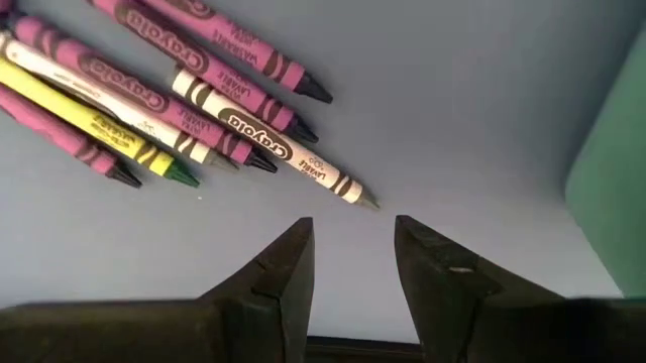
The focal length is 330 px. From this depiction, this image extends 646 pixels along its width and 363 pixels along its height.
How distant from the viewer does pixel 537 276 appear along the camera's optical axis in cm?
16.1

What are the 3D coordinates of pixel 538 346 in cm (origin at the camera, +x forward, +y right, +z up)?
(4.7, 3.1, -2.4)

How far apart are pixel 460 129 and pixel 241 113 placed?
0.078 m

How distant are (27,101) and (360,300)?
0.535 feet

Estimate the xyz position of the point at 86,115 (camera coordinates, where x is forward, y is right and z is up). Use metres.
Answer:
(0.115, -0.083, 0.023)

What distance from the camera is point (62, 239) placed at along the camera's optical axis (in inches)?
6.13

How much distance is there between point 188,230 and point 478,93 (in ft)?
0.429

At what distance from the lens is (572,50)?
0.104 m

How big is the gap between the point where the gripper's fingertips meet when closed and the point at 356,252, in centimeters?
4.8

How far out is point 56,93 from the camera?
0.112 m

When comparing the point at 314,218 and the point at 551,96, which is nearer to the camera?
the point at 551,96

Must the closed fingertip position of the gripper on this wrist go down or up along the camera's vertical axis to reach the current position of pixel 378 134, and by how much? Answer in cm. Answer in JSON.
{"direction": "up", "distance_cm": 3.5}

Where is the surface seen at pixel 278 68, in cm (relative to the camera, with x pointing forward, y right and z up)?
(10.5, -1.4, 3.6)

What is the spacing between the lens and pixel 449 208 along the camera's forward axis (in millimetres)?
140

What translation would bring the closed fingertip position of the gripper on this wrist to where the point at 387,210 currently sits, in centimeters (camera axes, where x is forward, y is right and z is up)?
(3.2, 1.7, 0.6)

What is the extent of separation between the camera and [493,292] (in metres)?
0.062

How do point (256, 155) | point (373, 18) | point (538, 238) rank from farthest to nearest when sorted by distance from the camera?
point (538, 238)
point (256, 155)
point (373, 18)

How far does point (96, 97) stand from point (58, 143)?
0.027 meters

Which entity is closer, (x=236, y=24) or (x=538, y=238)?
(x=236, y=24)

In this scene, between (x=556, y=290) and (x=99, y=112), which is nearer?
(x=99, y=112)

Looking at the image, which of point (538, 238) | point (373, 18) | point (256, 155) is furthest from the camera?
point (538, 238)

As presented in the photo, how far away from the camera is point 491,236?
0.484 ft

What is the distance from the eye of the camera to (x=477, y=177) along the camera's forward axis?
0.131 meters

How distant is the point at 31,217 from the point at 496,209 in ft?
0.671

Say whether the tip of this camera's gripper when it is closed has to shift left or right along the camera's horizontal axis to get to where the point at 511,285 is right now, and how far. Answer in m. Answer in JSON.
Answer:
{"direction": "right", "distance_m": 0.026}

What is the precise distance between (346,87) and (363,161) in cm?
3.0

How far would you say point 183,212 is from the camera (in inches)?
5.69
